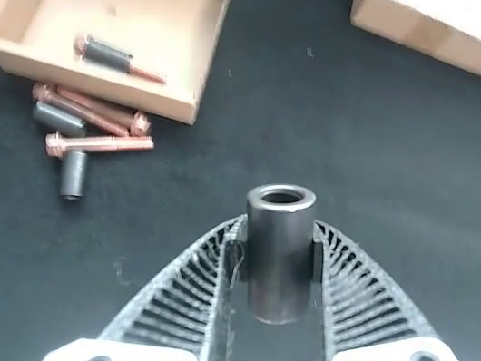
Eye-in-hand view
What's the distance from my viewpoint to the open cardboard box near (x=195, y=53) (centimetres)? 38.3 cm
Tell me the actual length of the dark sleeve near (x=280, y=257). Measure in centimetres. 4.2 cm
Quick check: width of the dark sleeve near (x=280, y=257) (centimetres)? 2.0 cm
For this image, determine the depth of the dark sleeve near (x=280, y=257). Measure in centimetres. 11.7 cm
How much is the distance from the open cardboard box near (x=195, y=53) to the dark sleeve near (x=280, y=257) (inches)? 12.1 in
